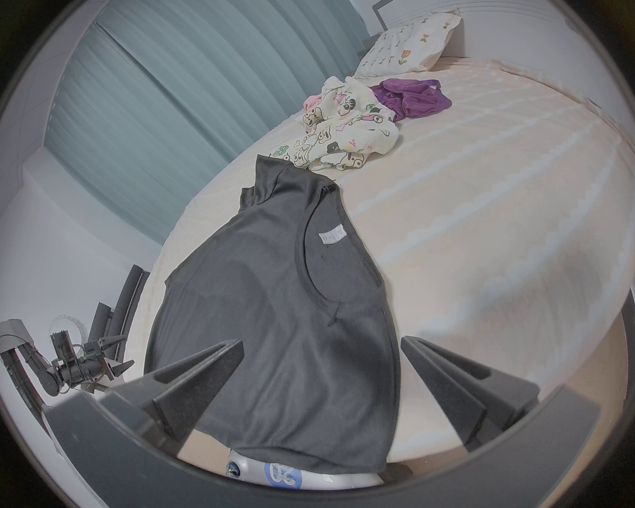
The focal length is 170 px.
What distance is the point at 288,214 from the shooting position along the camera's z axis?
0.278 m

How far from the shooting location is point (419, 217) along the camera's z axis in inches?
6.36

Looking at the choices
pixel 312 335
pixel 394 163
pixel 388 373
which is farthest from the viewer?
pixel 394 163

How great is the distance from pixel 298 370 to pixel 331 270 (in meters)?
0.104

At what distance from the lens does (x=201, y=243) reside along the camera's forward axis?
1.544ft

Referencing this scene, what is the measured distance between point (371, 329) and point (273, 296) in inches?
4.88

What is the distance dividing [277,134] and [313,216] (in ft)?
2.563

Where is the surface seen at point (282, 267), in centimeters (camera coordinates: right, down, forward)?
(-4.6, 1.8, 22.4)

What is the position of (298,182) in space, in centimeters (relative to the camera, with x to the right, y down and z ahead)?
(-3.4, -12.7, 29.4)

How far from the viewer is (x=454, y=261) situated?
0.123 metres

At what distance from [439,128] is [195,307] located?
559 mm

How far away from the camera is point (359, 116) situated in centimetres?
23.8

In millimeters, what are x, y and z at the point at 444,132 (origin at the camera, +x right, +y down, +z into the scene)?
(205, -196, 204)

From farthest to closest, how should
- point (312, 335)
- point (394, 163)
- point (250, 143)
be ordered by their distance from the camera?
point (250, 143) → point (394, 163) → point (312, 335)

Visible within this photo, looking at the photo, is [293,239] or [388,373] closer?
[388,373]

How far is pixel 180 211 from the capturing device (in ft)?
5.563

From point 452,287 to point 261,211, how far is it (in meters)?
0.325

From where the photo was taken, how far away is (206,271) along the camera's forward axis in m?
0.340

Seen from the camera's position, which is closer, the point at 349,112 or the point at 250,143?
the point at 349,112

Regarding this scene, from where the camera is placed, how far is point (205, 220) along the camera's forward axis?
0.584 metres

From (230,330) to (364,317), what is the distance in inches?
7.27

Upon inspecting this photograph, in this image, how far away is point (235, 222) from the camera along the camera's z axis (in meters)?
0.369

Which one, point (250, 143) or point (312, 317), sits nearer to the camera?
point (312, 317)
